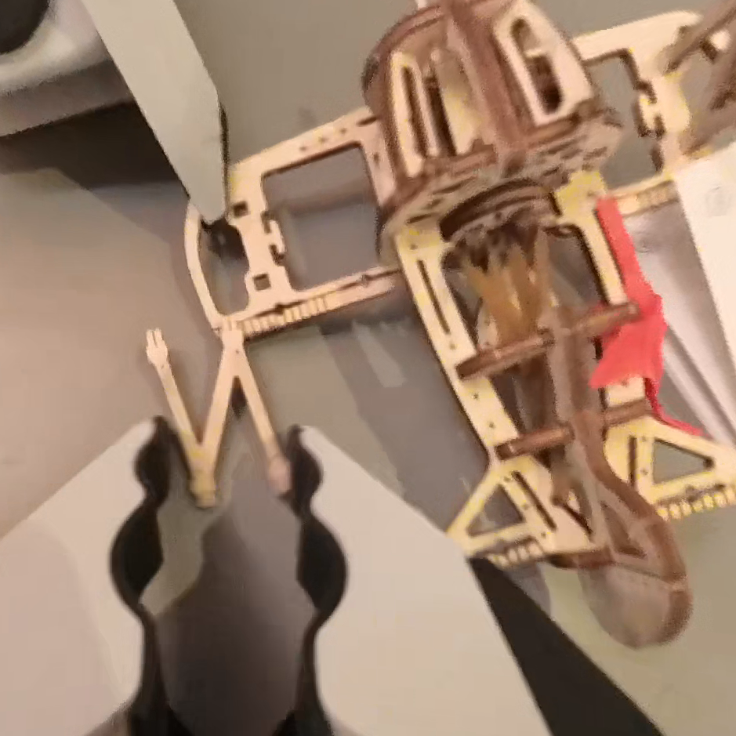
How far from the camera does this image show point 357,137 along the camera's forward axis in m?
0.166

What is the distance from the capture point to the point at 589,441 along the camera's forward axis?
0.138 metres

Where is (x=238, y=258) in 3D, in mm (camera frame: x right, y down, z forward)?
(-36, -27, 172)

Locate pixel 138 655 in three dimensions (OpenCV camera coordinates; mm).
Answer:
(-28, 35, 68)

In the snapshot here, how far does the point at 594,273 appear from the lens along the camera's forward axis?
15.5 cm

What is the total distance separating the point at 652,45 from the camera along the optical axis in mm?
177

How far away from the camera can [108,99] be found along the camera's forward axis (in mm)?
167

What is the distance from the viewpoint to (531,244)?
147 millimetres

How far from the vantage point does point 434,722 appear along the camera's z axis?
67 mm

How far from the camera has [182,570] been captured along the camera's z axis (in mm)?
137

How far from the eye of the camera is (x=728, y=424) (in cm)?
18.1
